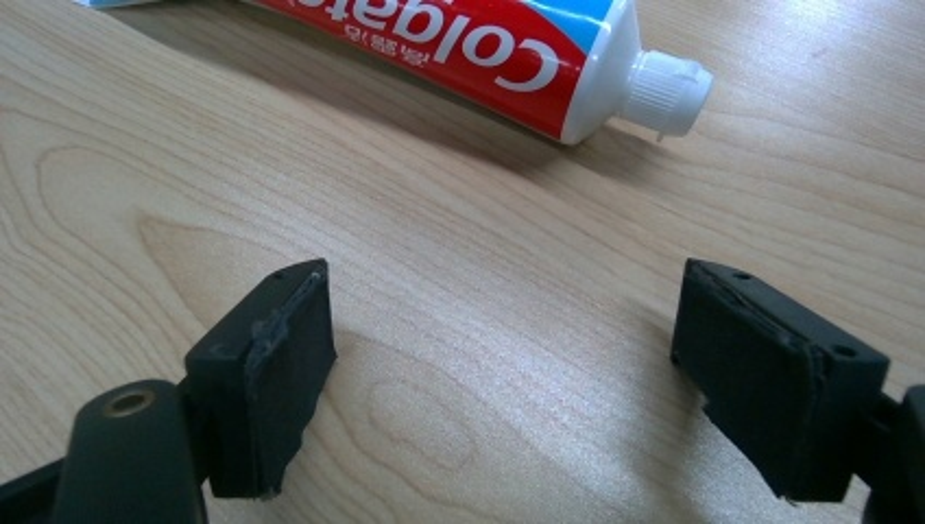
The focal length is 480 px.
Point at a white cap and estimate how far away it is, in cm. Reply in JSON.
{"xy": [668, 84], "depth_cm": 11.0}
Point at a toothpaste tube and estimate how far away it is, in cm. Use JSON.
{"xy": [544, 60], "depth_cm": 10.7}
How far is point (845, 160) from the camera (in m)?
0.131
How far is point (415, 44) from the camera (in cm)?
11.9
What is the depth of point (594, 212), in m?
0.123
